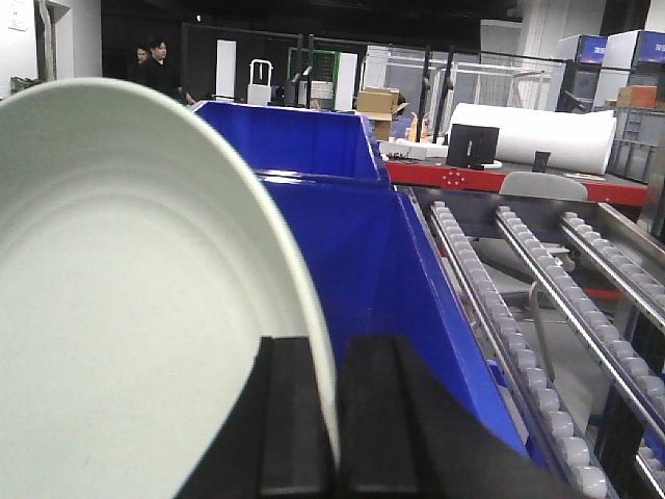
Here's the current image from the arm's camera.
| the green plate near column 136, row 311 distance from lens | 0.184m |
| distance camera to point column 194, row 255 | 0.176m |
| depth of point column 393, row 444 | 0.080m |
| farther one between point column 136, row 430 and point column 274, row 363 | point column 136, row 430 |
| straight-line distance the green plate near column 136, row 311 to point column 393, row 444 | 0.130m |
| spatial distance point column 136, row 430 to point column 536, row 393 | 0.502m |
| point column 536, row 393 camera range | 0.572m |
